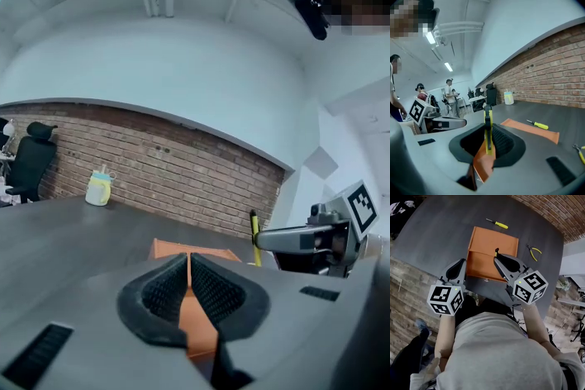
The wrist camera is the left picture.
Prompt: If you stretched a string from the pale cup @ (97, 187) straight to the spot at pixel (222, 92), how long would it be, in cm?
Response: ~104.3cm

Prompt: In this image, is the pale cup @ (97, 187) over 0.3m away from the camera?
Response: yes

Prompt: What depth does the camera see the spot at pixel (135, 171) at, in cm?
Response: ~85.7cm

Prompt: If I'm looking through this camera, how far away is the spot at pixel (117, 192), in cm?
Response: ~84.9cm

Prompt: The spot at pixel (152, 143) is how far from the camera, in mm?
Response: ~857mm

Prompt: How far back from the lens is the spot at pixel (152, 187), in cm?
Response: ~88.7cm

